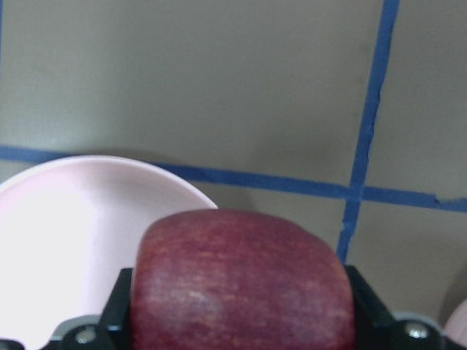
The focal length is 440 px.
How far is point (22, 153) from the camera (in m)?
0.28
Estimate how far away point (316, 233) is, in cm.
29.6
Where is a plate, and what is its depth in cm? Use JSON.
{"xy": [38, 255], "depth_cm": 28.9}
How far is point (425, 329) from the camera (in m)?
0.11
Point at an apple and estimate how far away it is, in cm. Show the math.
Position in the image: (242, 311)
Edge pixels: (131, 310), (353, 310)
Span in the image = 353 - 131 = 222 px
Real span ~ 6.4 cm
Depth = focal length * real span / span in the image = 440 * 6.4 / 222 = 12.7 cm
